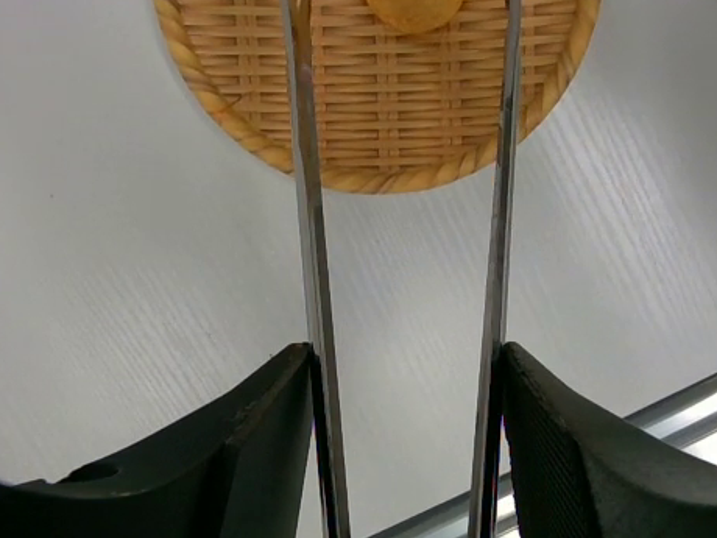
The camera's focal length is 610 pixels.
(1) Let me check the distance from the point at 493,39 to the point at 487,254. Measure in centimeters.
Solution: Just about 9.3 cm.
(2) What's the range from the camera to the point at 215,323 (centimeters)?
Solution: About 28.9 cm.
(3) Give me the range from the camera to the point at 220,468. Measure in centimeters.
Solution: The point at 220,468 sits about 8.1 cm away.
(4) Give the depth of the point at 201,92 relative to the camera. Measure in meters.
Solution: It's 0.251 m away.
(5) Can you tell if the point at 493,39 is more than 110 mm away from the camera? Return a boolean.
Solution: true
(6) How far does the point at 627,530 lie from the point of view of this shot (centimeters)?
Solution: It's about 6.0 cm away.
